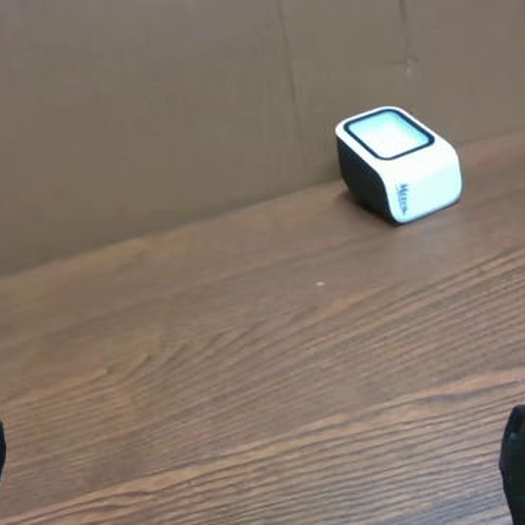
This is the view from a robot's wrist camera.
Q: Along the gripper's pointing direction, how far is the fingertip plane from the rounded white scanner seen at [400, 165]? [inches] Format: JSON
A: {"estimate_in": 15.7}
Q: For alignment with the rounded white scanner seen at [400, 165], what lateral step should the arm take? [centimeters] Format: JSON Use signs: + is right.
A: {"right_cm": 15.4}
